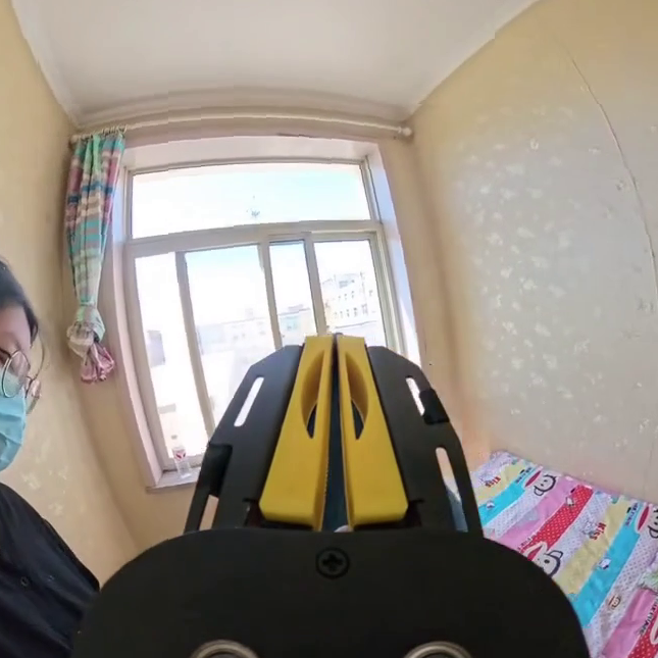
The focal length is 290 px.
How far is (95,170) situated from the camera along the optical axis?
108.2 cm

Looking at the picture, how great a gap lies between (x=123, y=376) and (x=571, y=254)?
239.8cm

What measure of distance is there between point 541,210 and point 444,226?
81.7cm

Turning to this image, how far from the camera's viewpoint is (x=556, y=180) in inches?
43.09

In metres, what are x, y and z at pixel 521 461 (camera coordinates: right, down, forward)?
(1.274, 0.857, 1.505)

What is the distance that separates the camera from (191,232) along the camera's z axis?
1.646m

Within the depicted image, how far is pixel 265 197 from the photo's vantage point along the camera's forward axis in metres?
1.895

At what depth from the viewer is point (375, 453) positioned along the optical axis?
0.070 metres

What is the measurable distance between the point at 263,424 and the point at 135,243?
193.5 centimetres

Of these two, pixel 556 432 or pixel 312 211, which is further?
pixel 312 211

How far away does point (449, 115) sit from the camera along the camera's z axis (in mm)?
1665

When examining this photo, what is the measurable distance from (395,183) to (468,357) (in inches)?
56.16

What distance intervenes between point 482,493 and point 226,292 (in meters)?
1.950

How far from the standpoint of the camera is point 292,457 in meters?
0.069

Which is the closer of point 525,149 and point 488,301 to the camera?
point 525,149

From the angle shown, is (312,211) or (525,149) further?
(312,211)

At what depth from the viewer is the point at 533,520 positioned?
3.290 ft

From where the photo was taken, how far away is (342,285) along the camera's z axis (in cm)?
203.2

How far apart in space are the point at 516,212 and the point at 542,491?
62.89 inches

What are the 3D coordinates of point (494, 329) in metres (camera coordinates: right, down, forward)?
(1.090, -0.008, 1.706)

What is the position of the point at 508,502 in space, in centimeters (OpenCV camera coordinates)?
(98.4, 93.1, 119.9)
